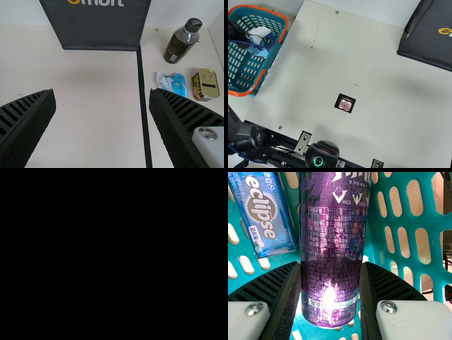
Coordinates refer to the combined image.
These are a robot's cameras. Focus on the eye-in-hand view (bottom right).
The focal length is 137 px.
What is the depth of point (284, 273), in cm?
10.4
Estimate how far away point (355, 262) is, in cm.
10.3
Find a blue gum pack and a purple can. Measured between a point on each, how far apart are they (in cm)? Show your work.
Blue gum pack: pixel (265, 212), depth ≈ 11.6 cm
Purple can: pixel (333, 238), depth ≈ 9.1 cm
Offset across the image ≈ 6.5 cm
Depth offset = 11.6 − 9.1 = 2.5 cm
Straight-line distance = √(offset across the image² + depth offset²) = √(6.5² + 2.5²) = 7.0 cm
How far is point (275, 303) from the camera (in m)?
0.076
